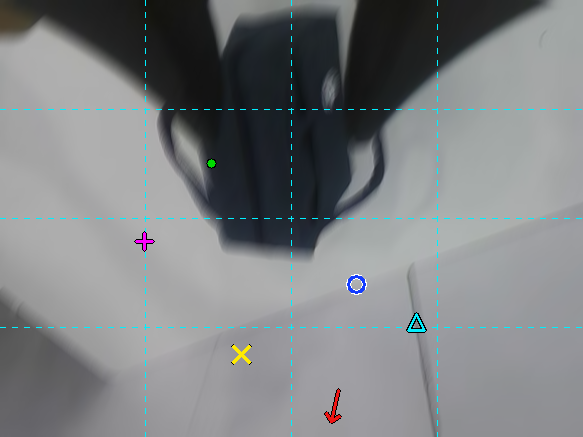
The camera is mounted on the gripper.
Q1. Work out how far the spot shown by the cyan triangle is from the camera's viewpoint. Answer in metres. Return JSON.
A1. {"result_m": 0.600}

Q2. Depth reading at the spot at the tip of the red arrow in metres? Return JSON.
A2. {"result_m": 0.556}

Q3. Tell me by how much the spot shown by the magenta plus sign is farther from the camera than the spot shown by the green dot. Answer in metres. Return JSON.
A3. {"result_m": 0.298}

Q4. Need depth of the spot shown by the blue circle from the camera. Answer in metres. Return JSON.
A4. {"result_m": 0.736}

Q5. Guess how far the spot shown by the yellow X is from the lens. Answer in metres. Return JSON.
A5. {"result_m": 0.776}

